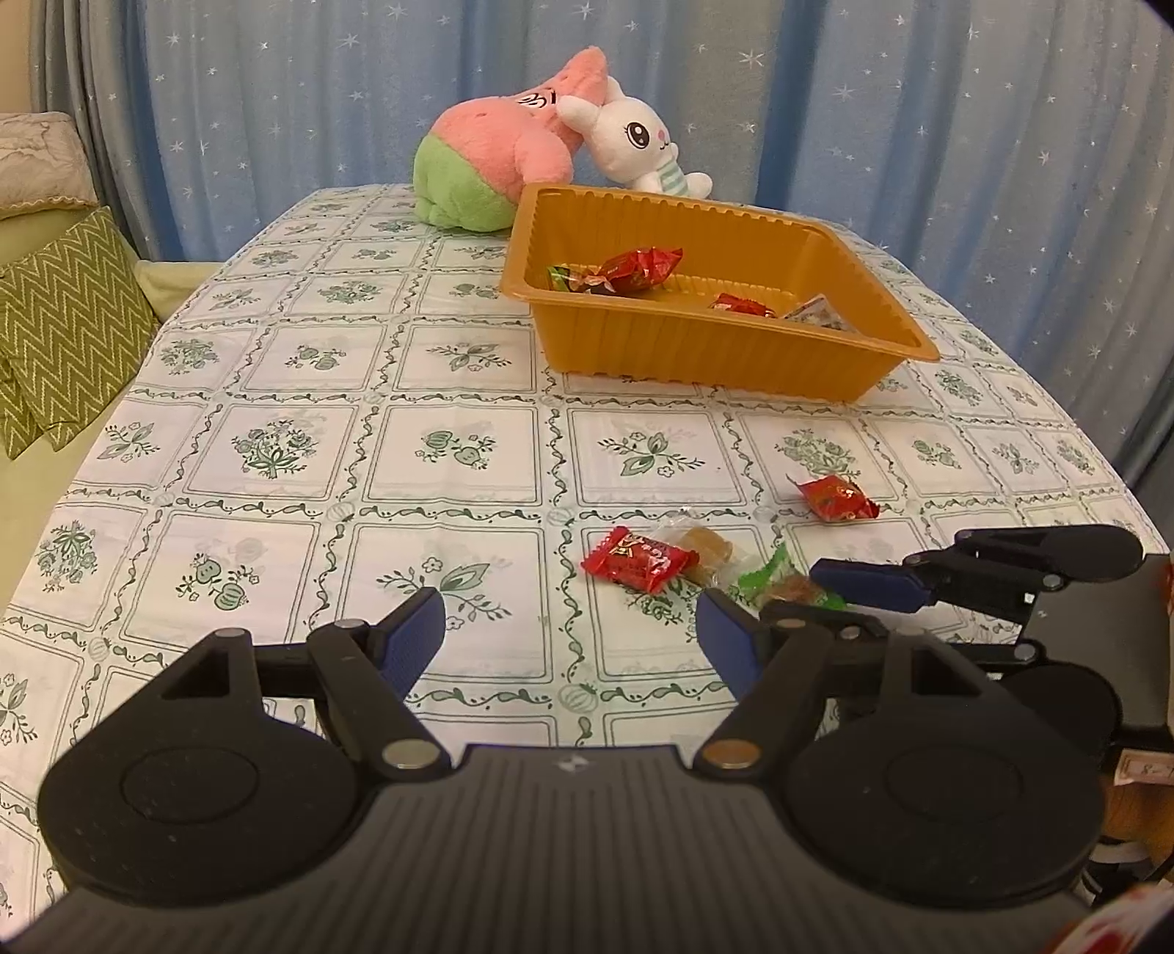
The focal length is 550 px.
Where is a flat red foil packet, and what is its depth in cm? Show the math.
Position in the image: (639, 562)
Opposite edges: (593, 547), (681, 576)
Apparent size = √((681 − 593)² + (576 − 547)²) = 93 px
True size ≈ 3.8 cm
Depth = focal length × true size ÷ apparent size = 550 × 3.8 ÷ 93 = 22.5 cm
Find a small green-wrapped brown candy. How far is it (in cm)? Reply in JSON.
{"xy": [767, 580], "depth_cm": 21.2}
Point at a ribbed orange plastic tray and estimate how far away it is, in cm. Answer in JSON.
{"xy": [698, 353], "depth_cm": 30.1}
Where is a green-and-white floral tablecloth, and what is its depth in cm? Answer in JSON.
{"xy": [456, 448], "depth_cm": 26.9}
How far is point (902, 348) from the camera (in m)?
0.280
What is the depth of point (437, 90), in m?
0.714
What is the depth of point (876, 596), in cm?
18.7
